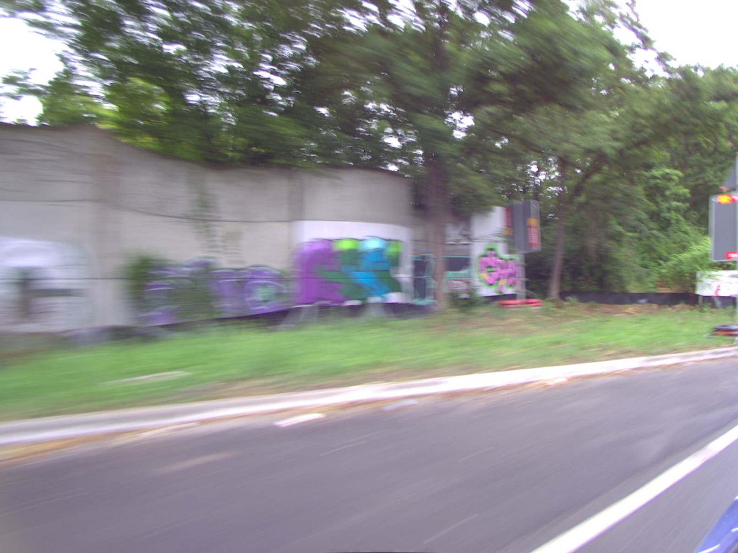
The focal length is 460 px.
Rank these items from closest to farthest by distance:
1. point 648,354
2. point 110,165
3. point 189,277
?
point 648,354
point 110,165
point 189,277

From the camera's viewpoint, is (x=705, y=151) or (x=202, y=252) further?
(x=705, y=151)

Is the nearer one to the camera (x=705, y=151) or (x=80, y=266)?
(x=80, y=266)

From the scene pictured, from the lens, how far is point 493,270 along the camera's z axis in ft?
64.3

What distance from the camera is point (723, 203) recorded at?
11155mm

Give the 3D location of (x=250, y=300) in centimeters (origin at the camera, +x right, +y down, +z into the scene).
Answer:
(-322, 62, 1263)

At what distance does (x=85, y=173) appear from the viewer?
9276 millimetres

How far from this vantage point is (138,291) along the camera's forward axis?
10.8m

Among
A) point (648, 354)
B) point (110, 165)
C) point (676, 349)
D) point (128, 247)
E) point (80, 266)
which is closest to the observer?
point (648, 354)

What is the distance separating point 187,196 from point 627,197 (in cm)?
1538

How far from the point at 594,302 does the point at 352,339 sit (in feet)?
48.3

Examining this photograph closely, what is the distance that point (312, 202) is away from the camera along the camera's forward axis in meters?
12.4

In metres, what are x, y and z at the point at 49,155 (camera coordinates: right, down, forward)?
(-6.42, -2.35, 9.39)

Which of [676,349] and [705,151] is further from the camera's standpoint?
[705,151]

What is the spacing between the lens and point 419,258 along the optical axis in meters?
19.3

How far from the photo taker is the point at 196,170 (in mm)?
12124

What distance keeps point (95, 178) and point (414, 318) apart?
25.7ft

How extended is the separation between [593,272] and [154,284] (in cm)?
1965

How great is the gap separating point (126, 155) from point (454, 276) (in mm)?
13284

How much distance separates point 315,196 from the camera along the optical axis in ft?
40.6

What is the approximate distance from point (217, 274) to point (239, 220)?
4.97ft

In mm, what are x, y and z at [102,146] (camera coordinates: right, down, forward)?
(-5366, -2523, 9362)

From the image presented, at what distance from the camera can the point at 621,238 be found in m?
20.7
